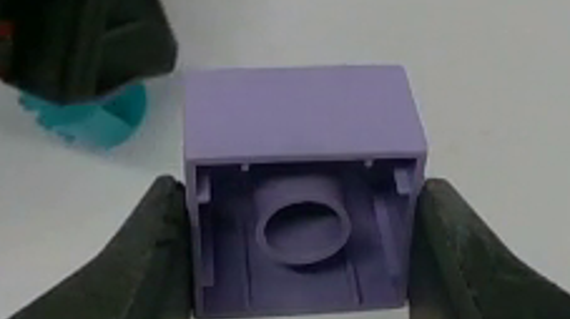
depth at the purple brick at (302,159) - 133 mm
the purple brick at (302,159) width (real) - 32 mm
